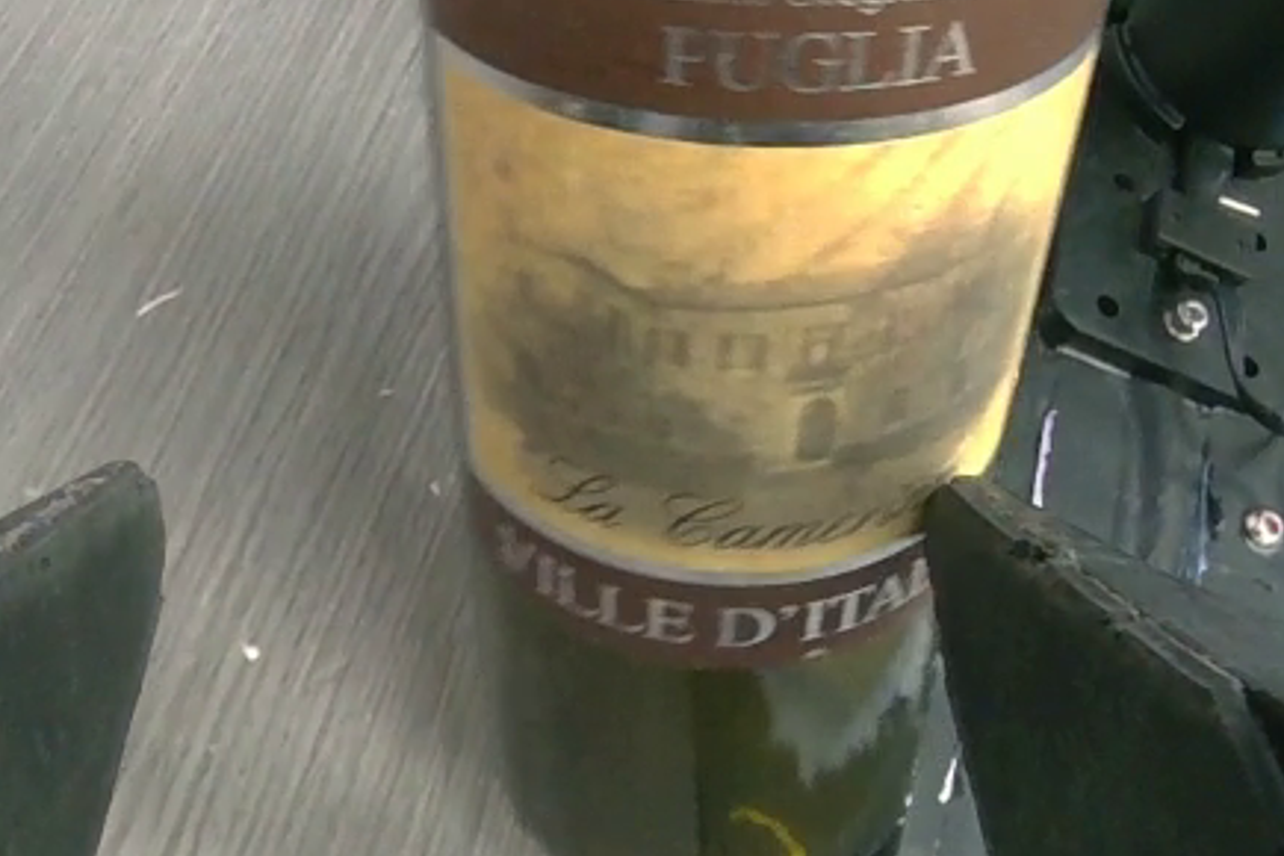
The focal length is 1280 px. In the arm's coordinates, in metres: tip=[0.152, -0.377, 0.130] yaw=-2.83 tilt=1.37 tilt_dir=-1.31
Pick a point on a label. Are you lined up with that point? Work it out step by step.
Label: pixel (760, 199)
Going straight down, the gripper lands at: (542, 503)
Error right in the image ≈ 0.012 m
Error up in the image ≈ 0.013 m
Image right, in the arm's axes = (cos(yaw), sin(yaw)) = (cos(-2.83), sin(-2.83)) = (-0.952, -0.307)
Image up, in the arm's axes = (-sin(yaw), cos(yaw)) = (0.307, -0.952)
Move = error right × image right + error up × image up = 0.012 × (-0.952, -0.307) + 0.013 × (0.307, -0.952) = (-0.007, -0.016) m
Target = tip + move = (0.152, -0.377) + (-0.007, -0.016) = (0.145, -0.393) m
Distance to move = √((-0.007)² + (-0.016)²) = 0.017 m
Lined up (within 0.02 m)? 0.017 < 0.02, so yes
